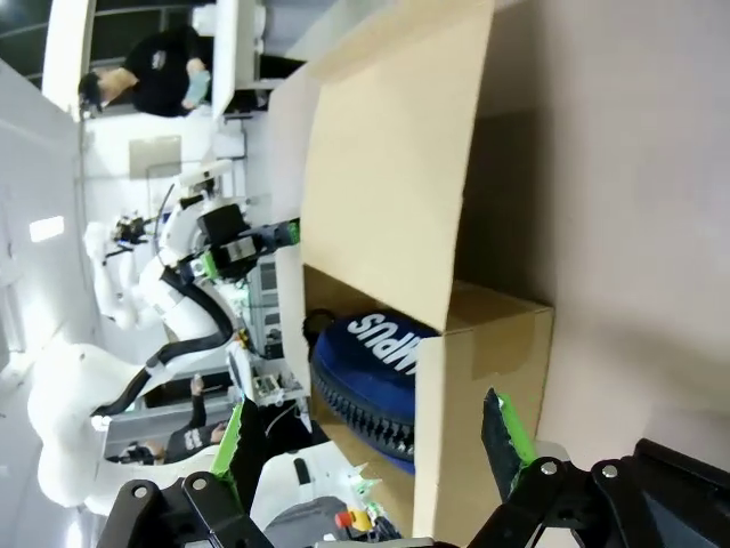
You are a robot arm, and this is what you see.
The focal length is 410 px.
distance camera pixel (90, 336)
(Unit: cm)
466.8

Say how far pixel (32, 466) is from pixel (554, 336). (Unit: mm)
3571

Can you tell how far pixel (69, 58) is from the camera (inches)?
158.5

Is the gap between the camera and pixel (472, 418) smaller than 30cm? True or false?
true

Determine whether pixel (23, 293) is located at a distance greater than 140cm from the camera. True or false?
true

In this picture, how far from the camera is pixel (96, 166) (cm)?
476.5

